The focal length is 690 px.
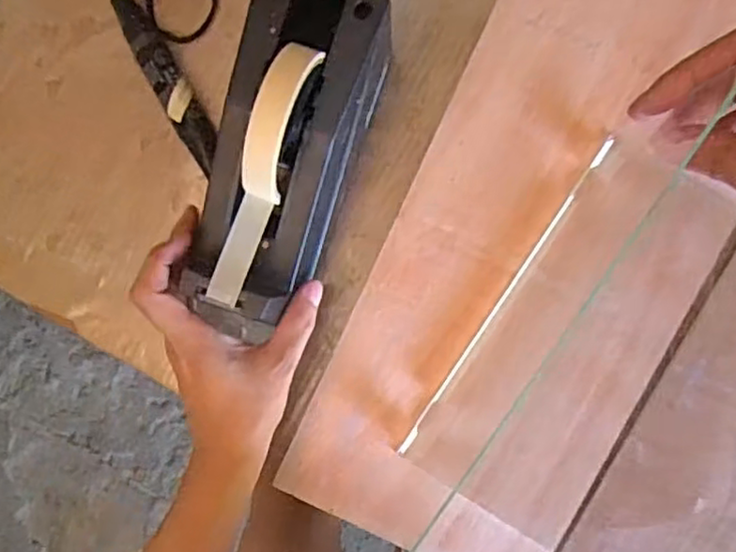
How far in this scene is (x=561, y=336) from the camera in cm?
47.9

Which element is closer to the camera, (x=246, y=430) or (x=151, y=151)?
(x=246, y=430)

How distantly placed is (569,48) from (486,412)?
24.5cm

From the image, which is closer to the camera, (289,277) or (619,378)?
(289,277)

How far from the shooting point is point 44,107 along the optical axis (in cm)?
49.6

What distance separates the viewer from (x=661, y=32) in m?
0.469

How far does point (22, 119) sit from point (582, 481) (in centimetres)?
47.3

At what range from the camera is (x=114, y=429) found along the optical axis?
4.116ft

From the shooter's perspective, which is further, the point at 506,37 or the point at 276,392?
the point at 506,37

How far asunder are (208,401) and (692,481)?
330mm

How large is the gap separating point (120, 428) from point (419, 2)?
1.030 meters

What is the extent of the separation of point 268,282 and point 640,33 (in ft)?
0.931

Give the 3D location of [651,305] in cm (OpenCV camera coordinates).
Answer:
(18.5, 2.2, 47.0)

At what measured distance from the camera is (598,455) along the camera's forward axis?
474 mm

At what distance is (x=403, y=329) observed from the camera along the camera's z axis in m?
0.476

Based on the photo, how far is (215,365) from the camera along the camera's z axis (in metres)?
0.406

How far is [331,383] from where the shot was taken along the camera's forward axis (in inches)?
18.69

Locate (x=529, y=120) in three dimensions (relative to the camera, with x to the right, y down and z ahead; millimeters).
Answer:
(104, -99, 475)

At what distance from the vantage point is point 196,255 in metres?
0.418

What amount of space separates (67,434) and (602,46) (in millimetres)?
1160

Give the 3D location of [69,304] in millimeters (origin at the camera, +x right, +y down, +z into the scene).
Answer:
(-219, 22, 490)
